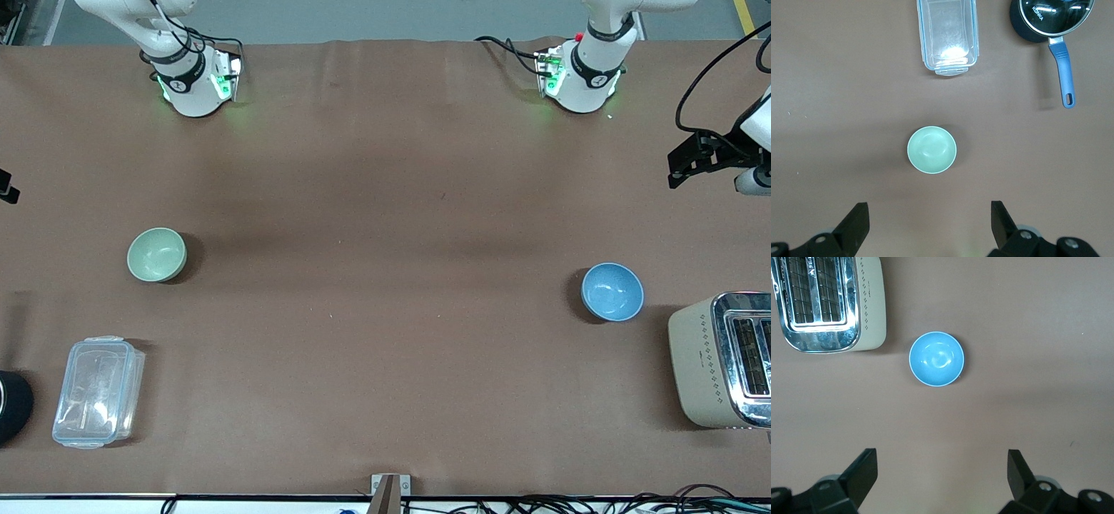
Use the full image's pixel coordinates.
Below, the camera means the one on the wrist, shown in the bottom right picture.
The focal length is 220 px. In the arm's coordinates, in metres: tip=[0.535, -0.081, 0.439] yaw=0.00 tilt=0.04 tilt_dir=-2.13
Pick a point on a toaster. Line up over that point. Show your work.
Toaster: at (825, 293)
Going straight down, the gripper lands at: (955, 382)
Offset right in the image ≈ -0.240 m
Offset up in the image ≈ 0.196 m
Image right, in the arm's axes = (cos(yaw), sin(yaw)) = (cos(0.00), sin(0.00)) = (1.000, 0.000)
Image up, in the arm's axes = (-sin(yaw), cos(yaw)) = (0.000, 1.000)
Move = offset right × image right + offset up × image up = -0.240 × (1.000, 0.000) + 0.196 × (0.000, 1.000) = (-0.240, 0.196) m
Goal = tip + move = (0.535, -0.081) + (-0.240, 0.196) = (0.295, 0.115) m
Distance to move = √((-0.240)² + 0.196²) = 0.310 m
Already lined up (within 0.02 m)? 0.310 ≥ 0.02, so no
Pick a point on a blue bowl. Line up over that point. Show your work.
Blue bowl: at (937, 359)
Going straight down, the gripper lands at: (955, 382)
Offset right in the image ≈ -0.046 m
Offset up in the image ≈ 0.064 m
Image right, in the arm's axes = (cos(yaw), sin(yaw)) = (cos(0.00), sin(0.00)) = (1.000, 0.000)
Image up, in the arm's axes = (-sin(yaw), cos(yaw)) = (0.000, 1.000)
Move = offset right × image right + offset up × image up = -0.046 × (1.000, 0.000) + 0.064 × (0.000, 1.000) = (-0.046, 0.064) m
Goal = tip + move = (0.535, -0.081) + (-0.046, 0.064) = (0.489, -0.017) m
Distance to move = √((-0.046)² + 0.064²) = 0.079 m
Already lined up (within 0.02 m)? 0.079 ≥ 0.02, so no
